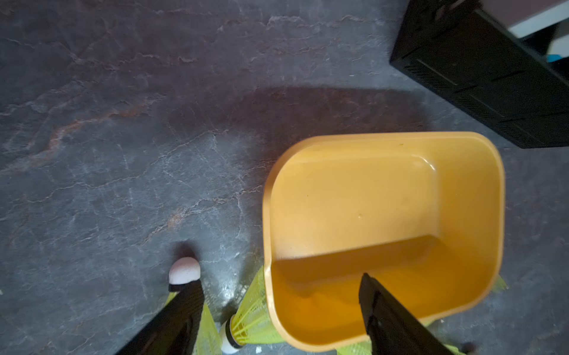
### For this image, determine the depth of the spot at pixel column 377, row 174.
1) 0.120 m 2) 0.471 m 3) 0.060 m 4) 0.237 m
4

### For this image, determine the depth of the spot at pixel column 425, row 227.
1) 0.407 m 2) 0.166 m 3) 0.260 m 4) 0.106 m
3

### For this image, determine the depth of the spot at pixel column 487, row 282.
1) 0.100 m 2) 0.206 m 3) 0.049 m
2

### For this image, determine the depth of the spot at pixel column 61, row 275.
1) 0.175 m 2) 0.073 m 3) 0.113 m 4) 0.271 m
1

